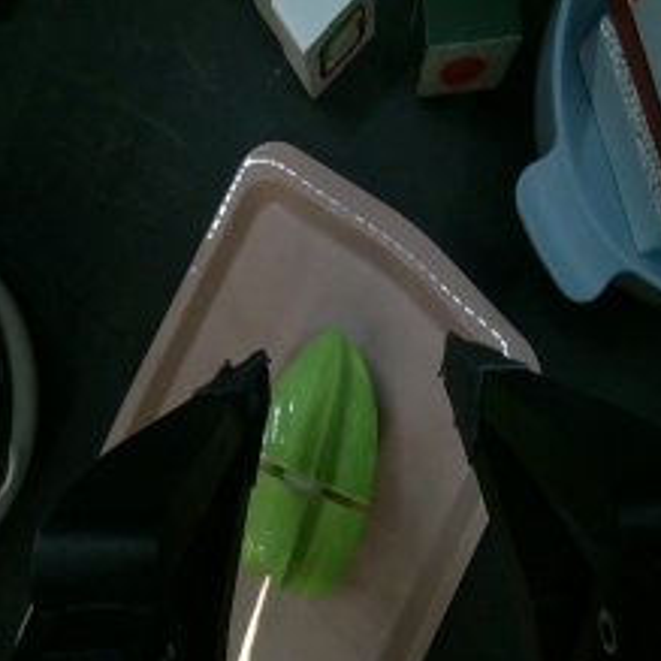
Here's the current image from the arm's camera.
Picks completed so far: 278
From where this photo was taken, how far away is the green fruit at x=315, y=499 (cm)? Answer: 16.5
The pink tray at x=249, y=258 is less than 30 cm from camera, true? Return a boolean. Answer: True
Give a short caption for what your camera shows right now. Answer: Gripper over a green toy on a tray
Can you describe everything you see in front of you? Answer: My two black gripper fingers are over a pinkish tray holding a glossy green toy fruit or vegetable with a seam across it. Around the tray on a dark surface are two small blocks or boxes, a light blue container with something in it, and the edge of a pale rounded object.
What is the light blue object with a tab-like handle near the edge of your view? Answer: A plastic container
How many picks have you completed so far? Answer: 278 picks
